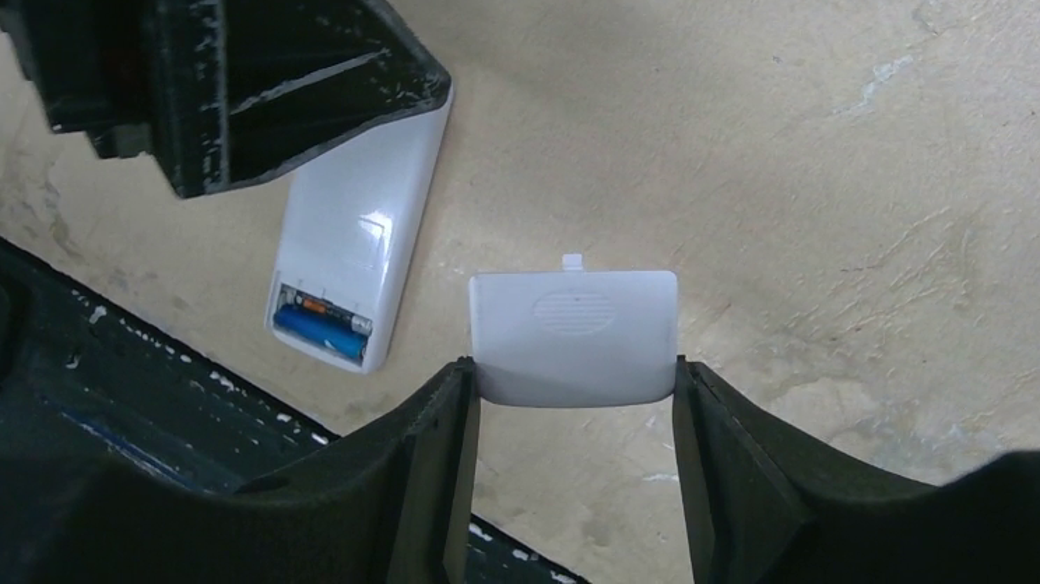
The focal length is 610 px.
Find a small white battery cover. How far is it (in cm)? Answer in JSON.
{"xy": [573, 326], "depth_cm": 14.0}
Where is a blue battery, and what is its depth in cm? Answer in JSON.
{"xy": [302, 322], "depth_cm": 25.9}
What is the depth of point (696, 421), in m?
0.11
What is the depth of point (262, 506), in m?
0.04
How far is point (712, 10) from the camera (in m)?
0.22
